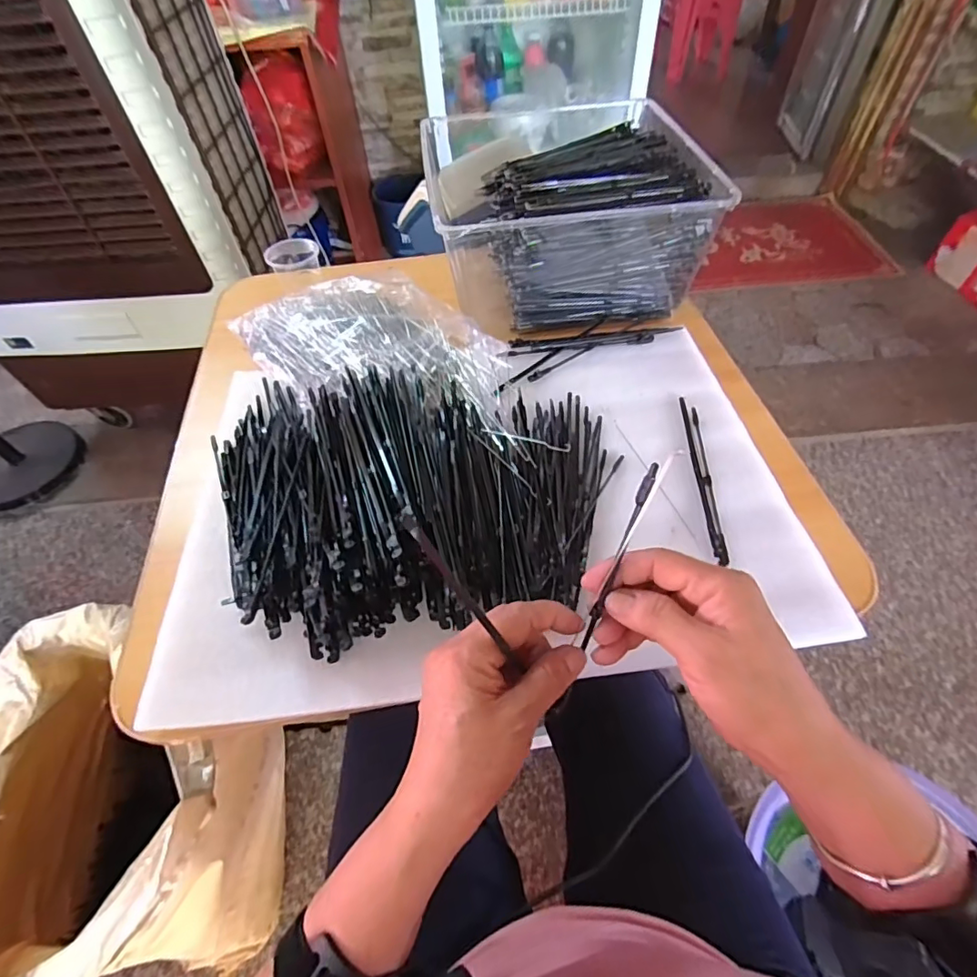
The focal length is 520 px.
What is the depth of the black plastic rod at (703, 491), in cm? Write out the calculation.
Edges: (686, 401), (722, 567)
Physical size ≈ 15.1 cm
Size in pixels = √((722 - 686)² + (567 - 401)²) = 170 px
Depth = focal length · physical size / size in pixels = 520 · 15.1 / 170 = 46.2 cm
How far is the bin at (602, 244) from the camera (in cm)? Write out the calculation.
Edges: (427, 196), (740, 196)
Physical size ≈ 37.3 cm
Size in pixels = 740 - 427 = 313 px
Depth = focal length · physical size / size in pixels = 520 · 37.3 / 313 = 62.0 cm
